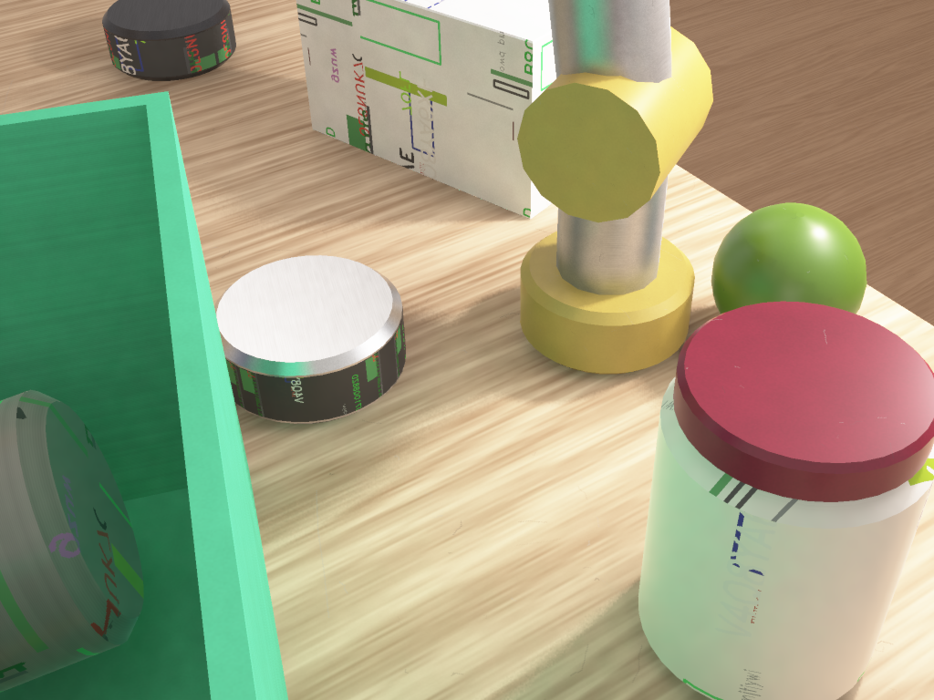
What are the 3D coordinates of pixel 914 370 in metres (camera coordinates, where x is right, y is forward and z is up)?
(0.129, 0.320, -0.006)

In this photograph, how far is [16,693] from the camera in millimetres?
375

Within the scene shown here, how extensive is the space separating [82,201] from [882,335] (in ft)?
0.834

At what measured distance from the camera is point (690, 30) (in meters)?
2.992

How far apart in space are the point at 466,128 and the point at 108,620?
0.350 meters

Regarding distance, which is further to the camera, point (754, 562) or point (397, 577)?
point (397, 577)

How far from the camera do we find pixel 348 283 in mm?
498

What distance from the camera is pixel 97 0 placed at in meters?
0.848

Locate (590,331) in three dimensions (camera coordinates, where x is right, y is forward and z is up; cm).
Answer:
(5.4, 47.9, 0.8)

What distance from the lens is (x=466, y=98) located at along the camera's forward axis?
1.906 ft

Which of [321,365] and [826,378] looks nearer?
[826,378]

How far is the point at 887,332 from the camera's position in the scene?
1.095 ft

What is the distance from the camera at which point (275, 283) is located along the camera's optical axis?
1.637ft

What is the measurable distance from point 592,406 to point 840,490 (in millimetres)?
192

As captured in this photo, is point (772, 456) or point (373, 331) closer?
point (772, 456)

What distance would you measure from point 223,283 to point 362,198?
0.333ft

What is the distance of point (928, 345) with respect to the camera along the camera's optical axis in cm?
50.8

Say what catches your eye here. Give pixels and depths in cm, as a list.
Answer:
- box [432,86]: 59.3 cm
- can [169,37]: 71.6 cm
